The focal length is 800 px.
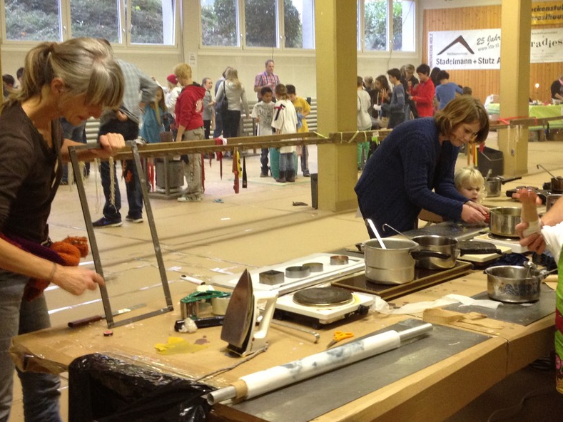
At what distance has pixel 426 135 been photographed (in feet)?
11.9

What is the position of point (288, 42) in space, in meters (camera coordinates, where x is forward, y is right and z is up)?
(18.84, 0.17, 3.99)

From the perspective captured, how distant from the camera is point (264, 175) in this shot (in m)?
12.6

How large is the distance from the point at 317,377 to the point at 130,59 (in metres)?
14.6

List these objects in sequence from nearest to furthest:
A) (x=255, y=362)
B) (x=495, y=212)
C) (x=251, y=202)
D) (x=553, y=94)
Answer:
(x=255, y=362) → (x=495, y=212) → (x=251, y=202) → (x=553, y=94)

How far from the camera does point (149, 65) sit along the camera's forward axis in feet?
52.9

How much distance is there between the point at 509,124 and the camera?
423 inches

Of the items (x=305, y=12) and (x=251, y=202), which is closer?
(x=251, y=202)

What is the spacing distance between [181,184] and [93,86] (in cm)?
821

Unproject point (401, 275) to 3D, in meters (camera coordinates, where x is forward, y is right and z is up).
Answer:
(2.69, 0.40, -0.22)

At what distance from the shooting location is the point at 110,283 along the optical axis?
6.09 meters

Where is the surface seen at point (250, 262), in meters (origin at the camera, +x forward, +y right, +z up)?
(6.64, -0.25, -0.42)

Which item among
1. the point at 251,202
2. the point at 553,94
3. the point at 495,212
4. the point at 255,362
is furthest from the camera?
the point at 553,94

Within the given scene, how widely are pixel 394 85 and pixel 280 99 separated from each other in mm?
2366

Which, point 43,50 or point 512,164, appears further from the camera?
point 512,164

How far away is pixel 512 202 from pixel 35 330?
9.63 feet

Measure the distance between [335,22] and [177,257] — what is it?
342 centimetres

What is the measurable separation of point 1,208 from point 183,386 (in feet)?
2.39

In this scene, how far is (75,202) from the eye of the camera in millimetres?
10053

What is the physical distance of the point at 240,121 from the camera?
13122mm

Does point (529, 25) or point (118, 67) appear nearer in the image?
point (118, 67)

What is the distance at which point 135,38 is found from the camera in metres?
16.1

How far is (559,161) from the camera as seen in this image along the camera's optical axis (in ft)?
43.3
